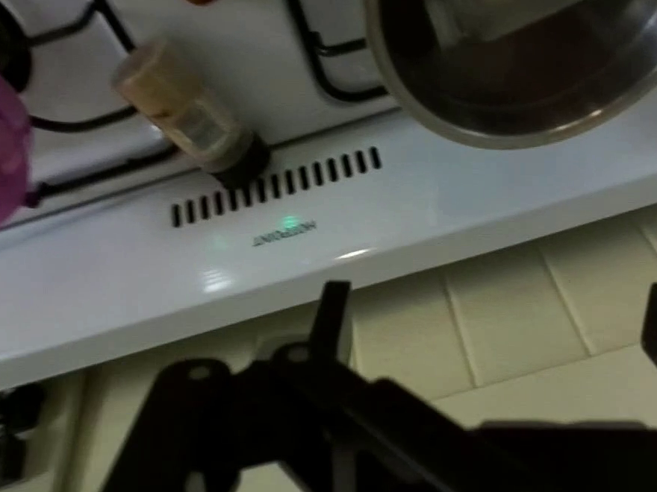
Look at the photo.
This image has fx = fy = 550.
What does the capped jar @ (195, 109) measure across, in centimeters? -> 4.2
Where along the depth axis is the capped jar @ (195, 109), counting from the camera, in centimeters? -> 34.3
